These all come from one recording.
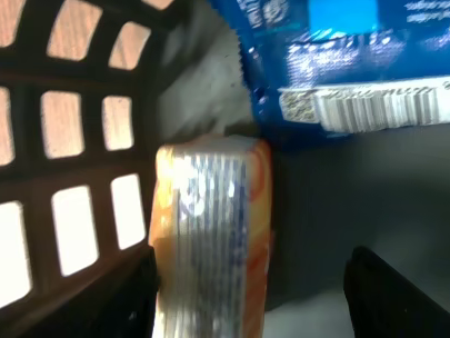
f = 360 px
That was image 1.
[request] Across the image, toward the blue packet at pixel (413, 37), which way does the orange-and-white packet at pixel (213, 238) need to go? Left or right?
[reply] right
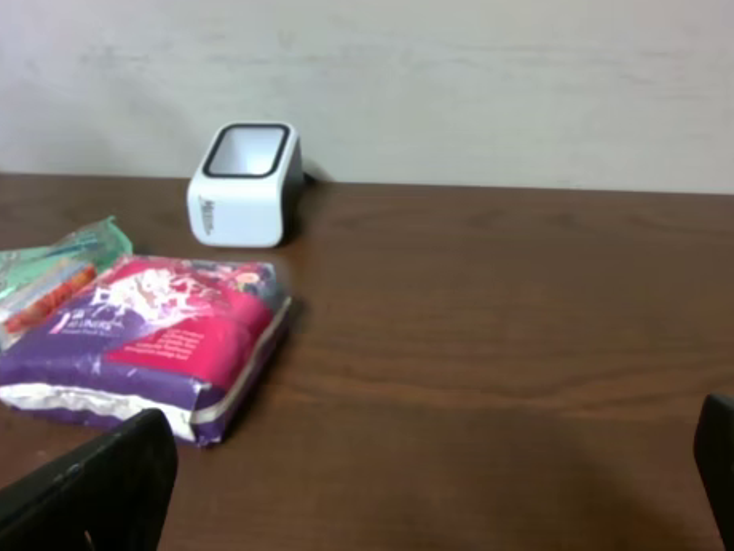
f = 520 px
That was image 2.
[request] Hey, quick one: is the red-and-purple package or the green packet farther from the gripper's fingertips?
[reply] green packet
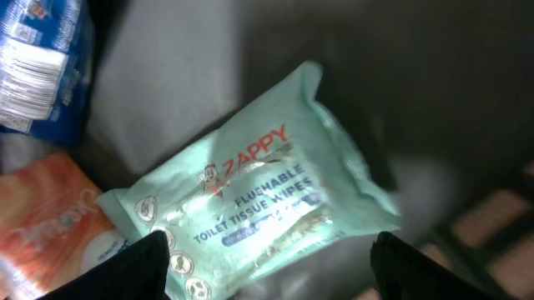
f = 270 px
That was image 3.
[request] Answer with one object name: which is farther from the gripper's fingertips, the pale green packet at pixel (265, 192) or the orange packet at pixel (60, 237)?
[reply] orange packet
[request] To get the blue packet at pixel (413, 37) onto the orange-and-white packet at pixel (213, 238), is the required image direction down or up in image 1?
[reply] down
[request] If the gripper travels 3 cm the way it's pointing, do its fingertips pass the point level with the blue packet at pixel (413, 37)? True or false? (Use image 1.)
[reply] True.
